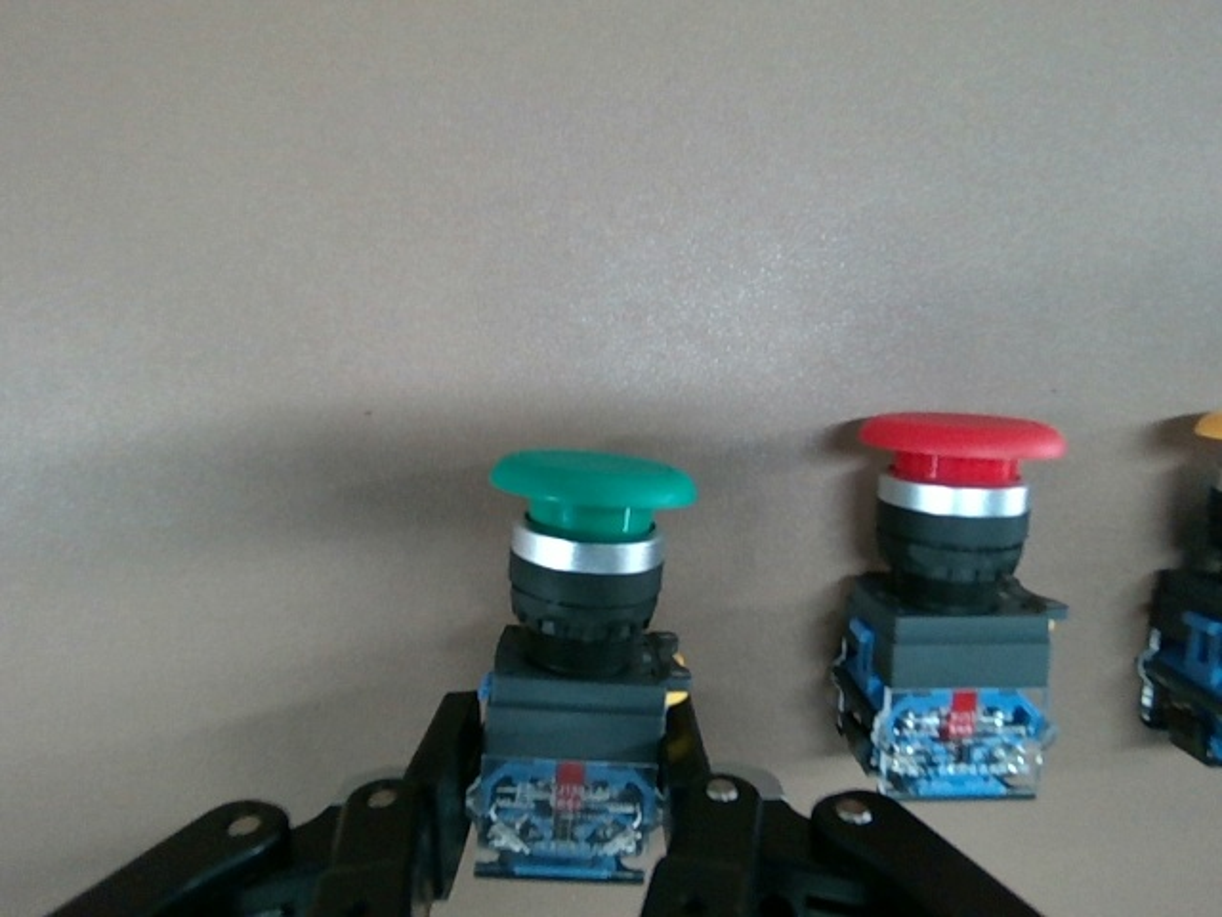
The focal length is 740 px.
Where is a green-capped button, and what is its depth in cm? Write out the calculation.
Location: (587, 495)
Endpoints: (526, 496), (695, 496)
Apparent size = 695 - 526 = 169 px
Physical size: about 3.0 cm
Depth = focal length * physical size / apparent size = 740 * 3.0 / 169 = 13.1 cm
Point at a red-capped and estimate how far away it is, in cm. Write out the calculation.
Location: (957, 449)
Endpoints: (890, 449), (1064, 449)
Apparent size = 1064 - 890 = 174 px
Physical size: about 3.1 cm
Depth = focal length * physical size / apparent size = 740 * 3.1 / 174 = 13.2 cm
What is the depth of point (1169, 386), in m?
0.168
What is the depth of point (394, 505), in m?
0.166
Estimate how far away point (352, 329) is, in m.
0.161
